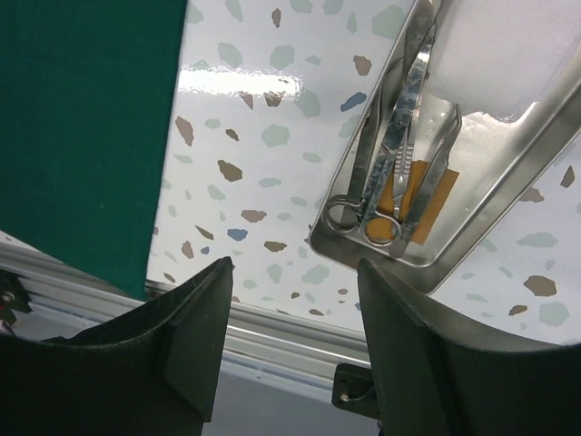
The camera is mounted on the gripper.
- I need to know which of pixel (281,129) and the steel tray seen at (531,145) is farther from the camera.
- pixel (281,129)
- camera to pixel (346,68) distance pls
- 0.191 m
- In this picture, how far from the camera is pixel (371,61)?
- 0.185 m
